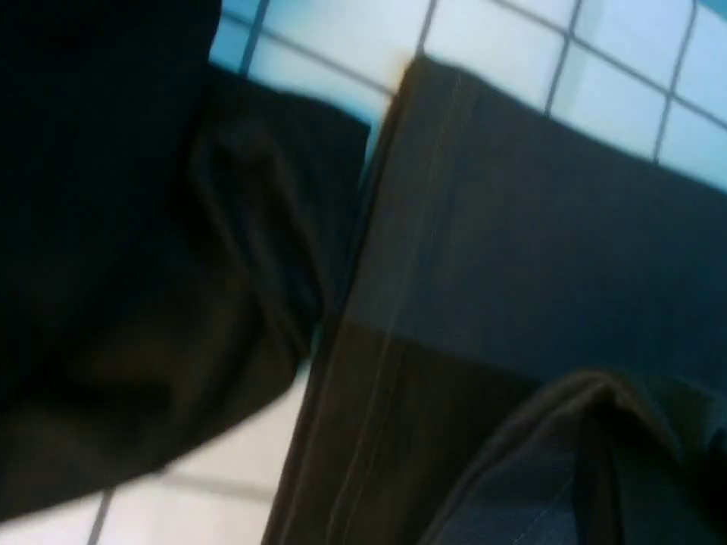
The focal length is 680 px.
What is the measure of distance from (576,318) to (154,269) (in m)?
0.14

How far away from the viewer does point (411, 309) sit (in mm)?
207

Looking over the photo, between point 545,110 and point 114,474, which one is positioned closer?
point 114,474

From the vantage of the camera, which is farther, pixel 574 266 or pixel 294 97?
pixel 574 266

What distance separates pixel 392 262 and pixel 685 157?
0.12 metres

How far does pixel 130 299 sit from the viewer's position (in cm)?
17.1

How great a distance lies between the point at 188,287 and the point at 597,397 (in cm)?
10.7

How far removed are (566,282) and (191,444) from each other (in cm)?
12.9

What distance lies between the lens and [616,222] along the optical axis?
0.770ft

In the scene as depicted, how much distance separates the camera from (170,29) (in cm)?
16.6

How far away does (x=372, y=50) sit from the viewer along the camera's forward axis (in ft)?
0.65

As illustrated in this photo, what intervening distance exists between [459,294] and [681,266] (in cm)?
9.2

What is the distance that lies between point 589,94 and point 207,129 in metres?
0.13

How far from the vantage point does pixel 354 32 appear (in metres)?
0.20

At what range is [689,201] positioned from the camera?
0.25m

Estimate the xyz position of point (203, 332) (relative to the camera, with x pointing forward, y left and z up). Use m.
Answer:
(0.174, 0.040, -0.015)

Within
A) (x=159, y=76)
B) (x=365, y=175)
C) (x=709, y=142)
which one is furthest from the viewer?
(x=709, y=142)

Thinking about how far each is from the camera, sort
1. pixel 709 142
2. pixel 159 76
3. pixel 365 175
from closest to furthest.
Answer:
pixel 159 76 < pixel 365 175 < pixel 709 142

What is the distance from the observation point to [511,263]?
0.22m

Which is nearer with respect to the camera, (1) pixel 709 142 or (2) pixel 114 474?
(2) pixel 114 474

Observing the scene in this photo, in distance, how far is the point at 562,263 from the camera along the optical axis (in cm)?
22.7

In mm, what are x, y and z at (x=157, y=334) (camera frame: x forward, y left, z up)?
(172, 51, -15)

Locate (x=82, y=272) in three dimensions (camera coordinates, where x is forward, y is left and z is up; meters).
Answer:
(0.159, 0.064, 0.000)
